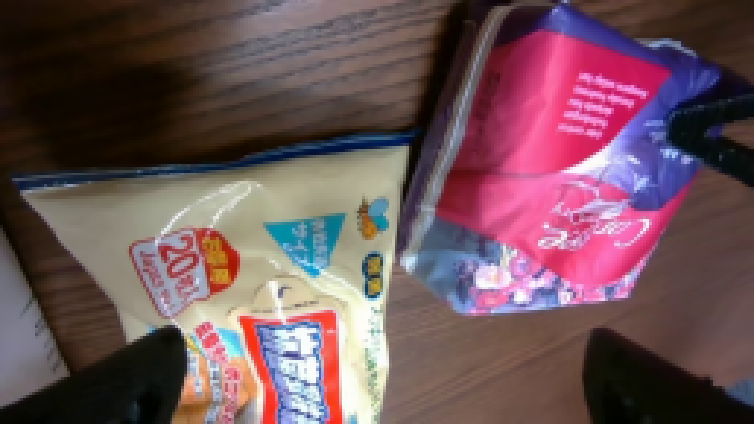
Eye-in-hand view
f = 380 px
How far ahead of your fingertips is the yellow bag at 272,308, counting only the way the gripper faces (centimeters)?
5.1
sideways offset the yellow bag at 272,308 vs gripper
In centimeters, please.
4.2 to the left
